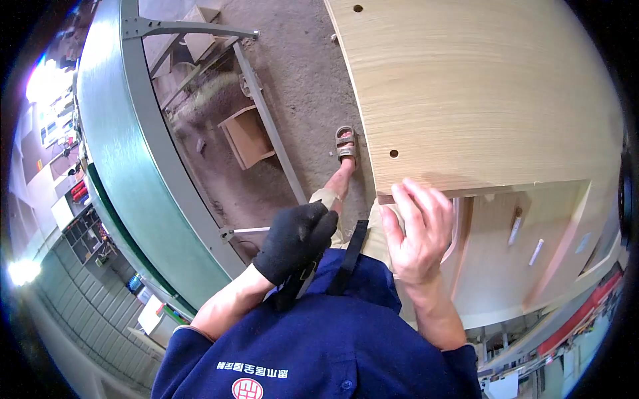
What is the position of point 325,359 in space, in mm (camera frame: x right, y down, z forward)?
(4, 178, 176)

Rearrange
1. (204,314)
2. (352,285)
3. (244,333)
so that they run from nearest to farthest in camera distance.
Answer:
(244,333)
(204,314)
(352,285)

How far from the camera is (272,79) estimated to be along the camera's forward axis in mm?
1029

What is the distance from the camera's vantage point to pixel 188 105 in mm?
1237

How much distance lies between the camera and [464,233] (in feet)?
1.087

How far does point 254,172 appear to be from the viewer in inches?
57.82

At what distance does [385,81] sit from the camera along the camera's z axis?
20.0cm

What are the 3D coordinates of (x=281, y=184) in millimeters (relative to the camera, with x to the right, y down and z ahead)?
(-285, -106, 1429)

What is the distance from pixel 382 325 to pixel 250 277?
201 millimetres

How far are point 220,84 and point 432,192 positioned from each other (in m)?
1.420

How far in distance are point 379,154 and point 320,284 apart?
0.286 meters

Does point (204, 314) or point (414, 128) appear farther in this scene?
point (204, 314)

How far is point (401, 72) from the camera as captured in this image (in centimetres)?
18.7

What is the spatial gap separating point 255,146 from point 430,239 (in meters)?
1.072

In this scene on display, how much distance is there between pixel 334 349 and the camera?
0.630 ft

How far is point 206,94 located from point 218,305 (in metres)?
1.454

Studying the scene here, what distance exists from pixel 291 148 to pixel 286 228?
42.83 inches

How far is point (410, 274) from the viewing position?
0.231 meters

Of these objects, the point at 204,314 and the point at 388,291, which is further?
the point at 388,291

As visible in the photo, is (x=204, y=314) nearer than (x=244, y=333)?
No

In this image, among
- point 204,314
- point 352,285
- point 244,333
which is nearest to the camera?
point 244,333

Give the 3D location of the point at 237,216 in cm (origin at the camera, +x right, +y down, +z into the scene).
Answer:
(-76.9, 15.7, 176.0)

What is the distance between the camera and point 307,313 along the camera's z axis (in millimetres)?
271
